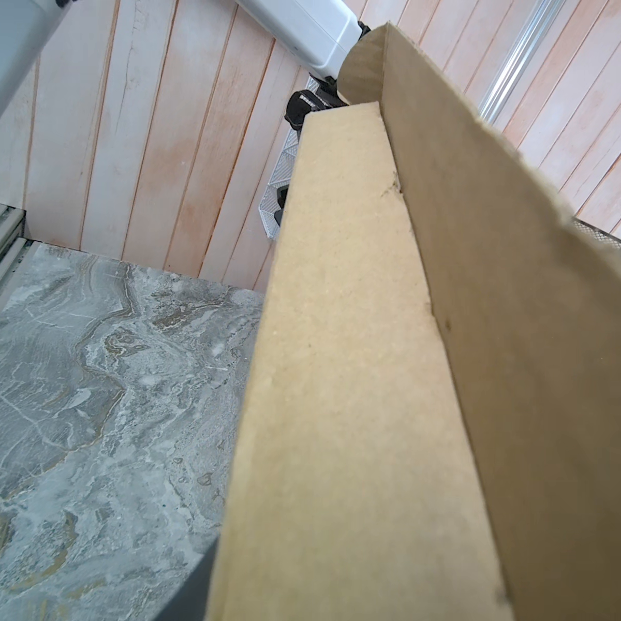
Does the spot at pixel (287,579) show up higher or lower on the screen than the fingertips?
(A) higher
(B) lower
B
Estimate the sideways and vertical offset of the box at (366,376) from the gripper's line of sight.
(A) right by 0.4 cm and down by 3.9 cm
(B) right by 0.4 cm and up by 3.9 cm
B
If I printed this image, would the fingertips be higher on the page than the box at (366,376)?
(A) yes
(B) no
B
